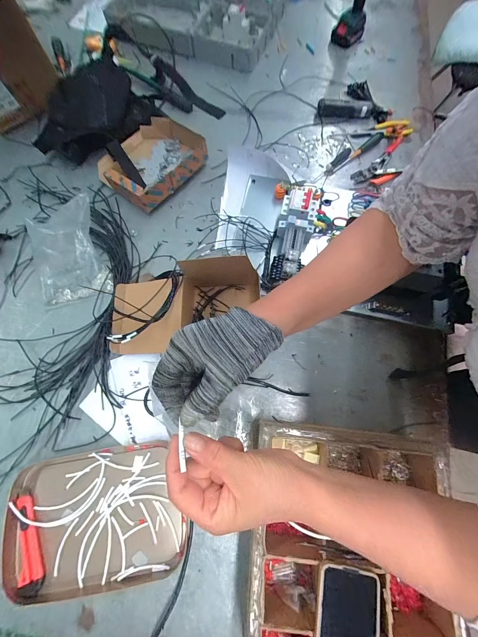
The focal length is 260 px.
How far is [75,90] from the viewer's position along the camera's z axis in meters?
0.71

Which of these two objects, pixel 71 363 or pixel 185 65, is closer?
pixel 71 363

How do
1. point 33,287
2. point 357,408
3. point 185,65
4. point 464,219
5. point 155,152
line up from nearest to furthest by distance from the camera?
1. point 464,219
2. point 357,408
3. point 33,287
4. point 155,152
5. point 185,65

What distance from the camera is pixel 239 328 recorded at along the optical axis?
0.22 meters

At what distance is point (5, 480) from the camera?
19.31 inches

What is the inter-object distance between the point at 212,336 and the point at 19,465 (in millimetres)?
550

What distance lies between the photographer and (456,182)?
0.717 feet

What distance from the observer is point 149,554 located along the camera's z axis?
17.91 inches

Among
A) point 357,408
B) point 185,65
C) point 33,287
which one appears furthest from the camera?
point 185,65

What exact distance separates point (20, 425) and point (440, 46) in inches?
93.15

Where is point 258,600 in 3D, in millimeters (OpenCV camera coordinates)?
(26, 388, 359)

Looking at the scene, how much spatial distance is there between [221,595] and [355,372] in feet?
1.51

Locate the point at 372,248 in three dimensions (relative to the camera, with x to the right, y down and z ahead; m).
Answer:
(0.147, -0.077, 0.285)

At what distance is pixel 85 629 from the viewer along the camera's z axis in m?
0.43

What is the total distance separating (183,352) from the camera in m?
0.22

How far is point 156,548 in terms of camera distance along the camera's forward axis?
0.46 m

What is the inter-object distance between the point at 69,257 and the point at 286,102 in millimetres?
853

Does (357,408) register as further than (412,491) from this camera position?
Yes

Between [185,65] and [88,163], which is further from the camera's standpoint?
[185,65]

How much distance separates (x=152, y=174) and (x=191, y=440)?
68.5 centimetres

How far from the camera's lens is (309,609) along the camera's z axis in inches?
14.45

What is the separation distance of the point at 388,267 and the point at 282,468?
0.24 meters

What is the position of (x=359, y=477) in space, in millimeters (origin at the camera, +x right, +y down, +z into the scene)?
(121, 159, 261)
